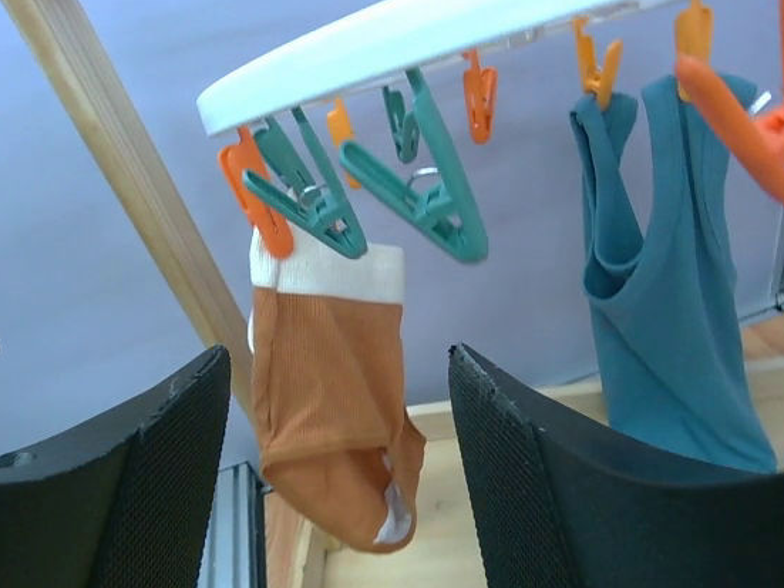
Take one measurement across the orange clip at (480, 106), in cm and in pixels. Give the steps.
True size ~ 6.0 cm
Endpoints: (480, 66), (480, 143)
Size in pixels = 143 - 66 = 77 px
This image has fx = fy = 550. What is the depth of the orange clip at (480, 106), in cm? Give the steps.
Depth = focal length * true size / size in pixels = 550 * 6.0 / 77 = 42.9 cm
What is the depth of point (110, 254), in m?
0.53
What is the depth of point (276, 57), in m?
0.15
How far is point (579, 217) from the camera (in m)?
0.58
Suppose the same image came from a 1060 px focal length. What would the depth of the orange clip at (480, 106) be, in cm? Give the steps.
Depth = focal length * true size / size in pixels = 1060 * 6.0 / 77 = 82.6 cm
